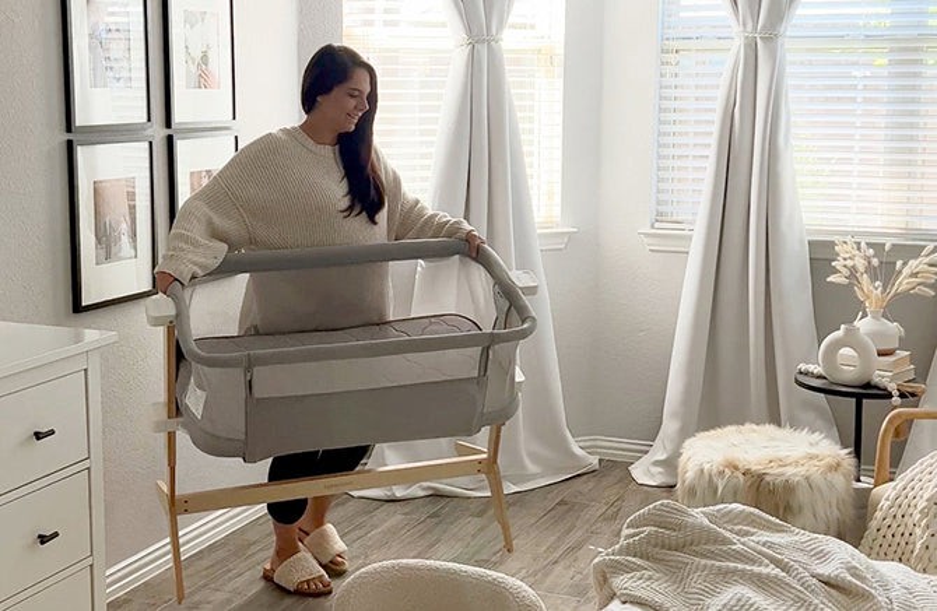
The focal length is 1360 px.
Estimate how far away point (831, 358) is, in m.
3.818
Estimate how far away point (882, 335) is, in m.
3.963
